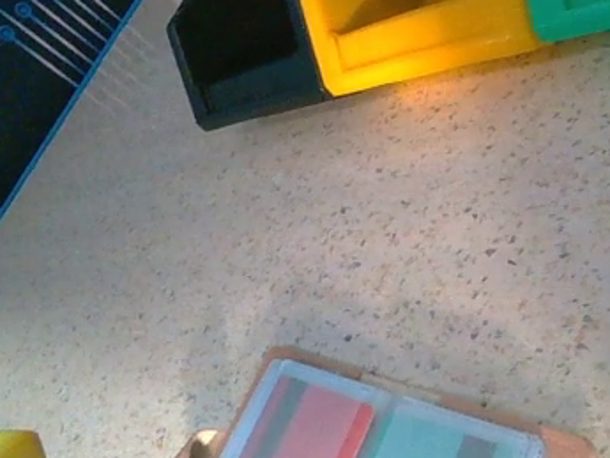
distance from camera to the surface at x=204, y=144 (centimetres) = 50.2
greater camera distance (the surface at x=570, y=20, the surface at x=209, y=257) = surface at x=209, y=257
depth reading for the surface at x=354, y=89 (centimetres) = 34.2
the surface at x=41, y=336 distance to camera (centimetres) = 51.3
